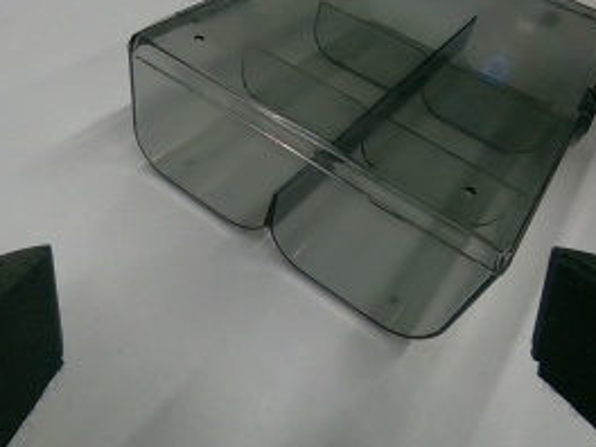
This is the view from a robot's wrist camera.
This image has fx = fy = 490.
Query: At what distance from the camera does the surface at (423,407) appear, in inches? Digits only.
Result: 5.7
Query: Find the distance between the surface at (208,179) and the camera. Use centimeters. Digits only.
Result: 16.2
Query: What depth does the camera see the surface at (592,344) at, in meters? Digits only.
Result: 0.074
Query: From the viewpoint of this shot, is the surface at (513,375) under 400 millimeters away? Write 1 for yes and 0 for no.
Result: 1
